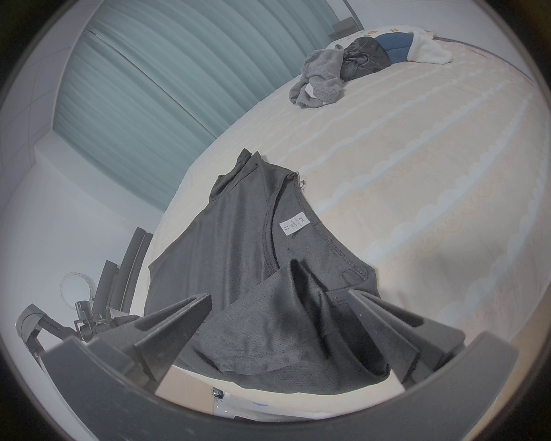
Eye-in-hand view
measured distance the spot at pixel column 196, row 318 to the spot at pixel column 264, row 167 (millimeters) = 246
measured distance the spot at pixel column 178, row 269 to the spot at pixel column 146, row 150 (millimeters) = 2069
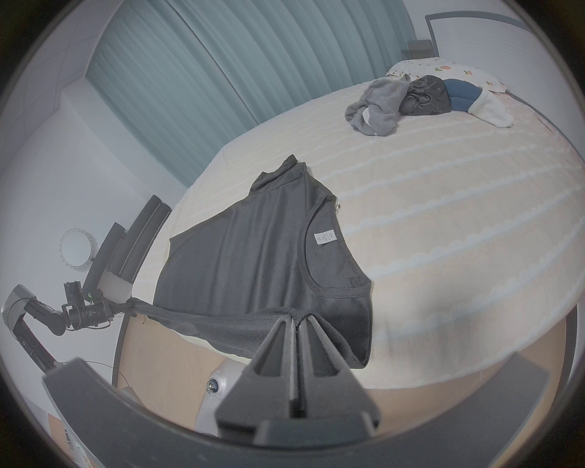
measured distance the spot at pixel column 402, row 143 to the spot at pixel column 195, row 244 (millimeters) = 622
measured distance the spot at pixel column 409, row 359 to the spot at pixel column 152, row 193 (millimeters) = 2988
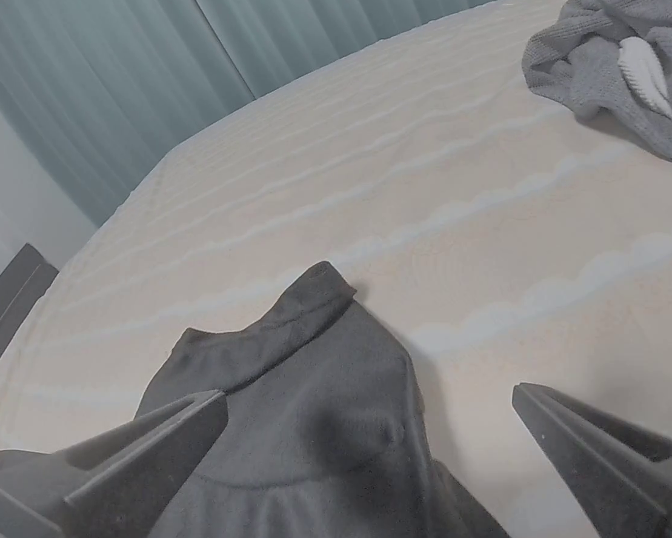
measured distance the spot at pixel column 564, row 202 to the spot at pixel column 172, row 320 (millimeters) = 301
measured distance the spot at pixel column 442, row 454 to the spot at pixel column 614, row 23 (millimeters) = 319
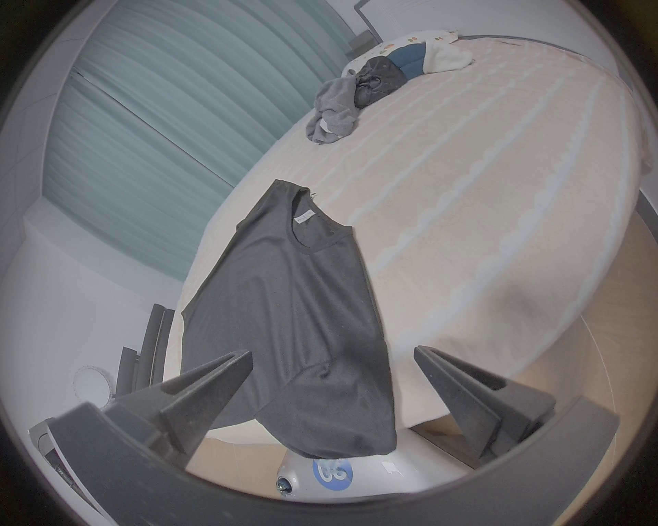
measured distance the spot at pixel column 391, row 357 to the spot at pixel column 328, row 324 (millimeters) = 65
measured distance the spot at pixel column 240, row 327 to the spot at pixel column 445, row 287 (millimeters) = 297
